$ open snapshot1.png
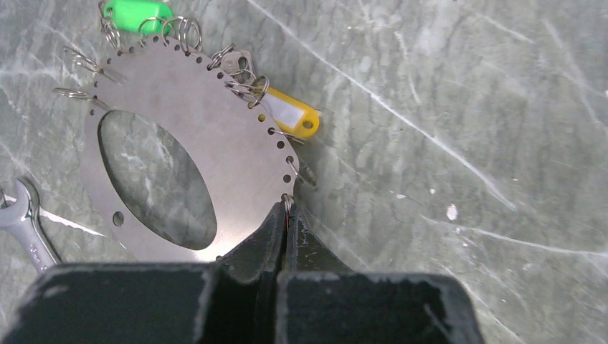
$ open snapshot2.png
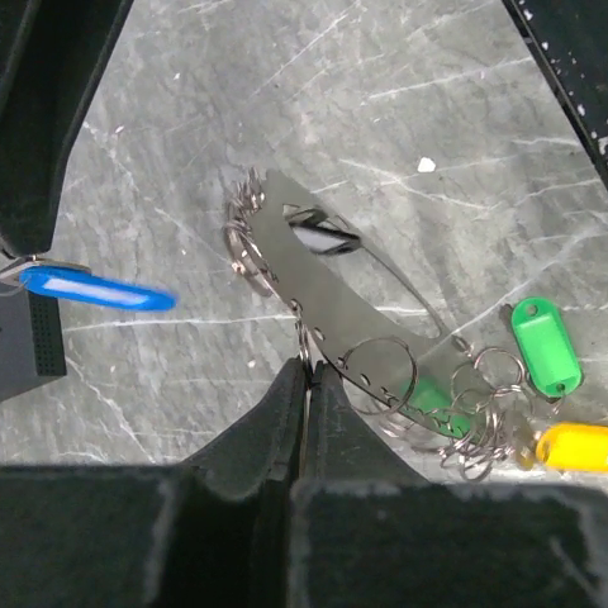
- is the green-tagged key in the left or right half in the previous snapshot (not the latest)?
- Left
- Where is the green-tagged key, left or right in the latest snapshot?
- Right
